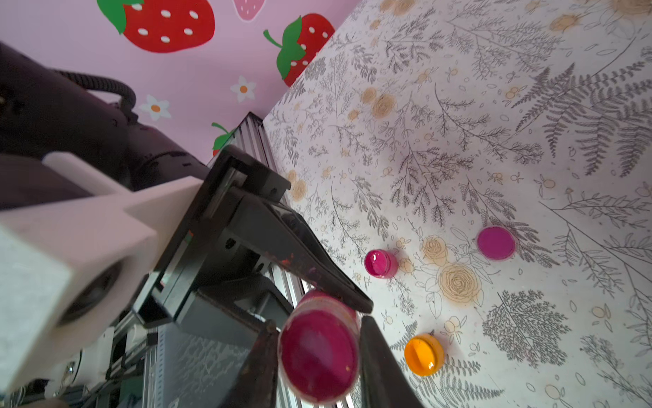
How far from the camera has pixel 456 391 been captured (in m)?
0.242

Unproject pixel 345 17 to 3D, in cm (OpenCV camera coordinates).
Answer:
(3.8, -34.9, 47.0)

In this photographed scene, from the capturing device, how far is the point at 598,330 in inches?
7.71

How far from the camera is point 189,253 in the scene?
0.114 m

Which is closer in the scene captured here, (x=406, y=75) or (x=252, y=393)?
(x=252, y=393)

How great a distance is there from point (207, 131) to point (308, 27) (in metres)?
0.357

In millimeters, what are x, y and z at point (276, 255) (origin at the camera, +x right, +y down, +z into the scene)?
(-24, 23, 112)

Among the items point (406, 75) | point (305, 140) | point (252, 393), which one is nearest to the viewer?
point (252, 393)

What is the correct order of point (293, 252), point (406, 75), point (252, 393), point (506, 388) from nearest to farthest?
point (252, 393), point (293, 252), point (506, 388), point (406, 75)

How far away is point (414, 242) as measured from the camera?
0.961 ft

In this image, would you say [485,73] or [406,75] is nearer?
[485,73]

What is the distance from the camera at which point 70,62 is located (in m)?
0.420

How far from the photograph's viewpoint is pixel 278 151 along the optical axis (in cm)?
50.0

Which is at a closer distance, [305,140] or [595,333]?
[595,333]

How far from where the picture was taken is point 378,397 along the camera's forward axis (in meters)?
0.065

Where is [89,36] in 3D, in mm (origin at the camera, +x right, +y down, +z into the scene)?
(-429, -282, 404)

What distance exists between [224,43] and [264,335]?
58.7cm

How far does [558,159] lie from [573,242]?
0.071 m

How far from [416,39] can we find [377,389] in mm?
406

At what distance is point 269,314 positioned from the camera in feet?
0.501

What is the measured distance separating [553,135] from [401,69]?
0.202m

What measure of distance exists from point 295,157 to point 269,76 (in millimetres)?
258

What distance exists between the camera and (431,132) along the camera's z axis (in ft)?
1.003
